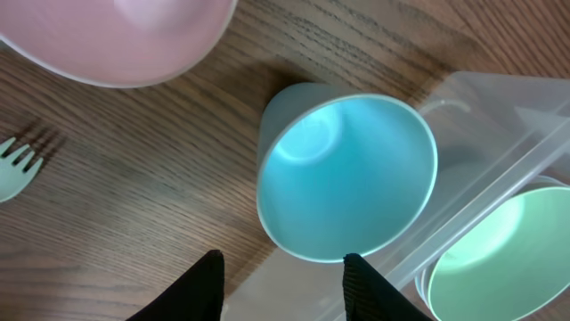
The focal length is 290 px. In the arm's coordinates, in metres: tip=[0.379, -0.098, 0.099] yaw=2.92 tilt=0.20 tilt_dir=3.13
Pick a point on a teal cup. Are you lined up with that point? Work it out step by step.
Teal cup: pixel (347, 157)
Spot straight below the gripper: (253, 147)
Offset right in the picture ≈ 0.057 m
Offset up in the picture ≈ -0.001 m
Picture right, in the arm's axes = (cos(yaw), sin(yaw)) = (cos(2.92), sin(2.92)) = (-0.976, 0.220)
Picture up, in the arm's axes = (-sin(yaw), cos(yaw)) = (-0.220, -0.976)
Move = offset right × picture right + offset up × picture up = 0.057 × (-0.976, 0.220) + (-0.001) × (-0.220, -0.976) = (-0.055, 0.014) m
Goal = tip + move = (0.379, -0.098) + (-0.055, 0.014) = (0.324, -0.084) m
Distance to move = √((-0.055)² + 0.014²) = 0.057 m
Lined up (within 0.02 m)? 0.057 ≥ 0.02, so no
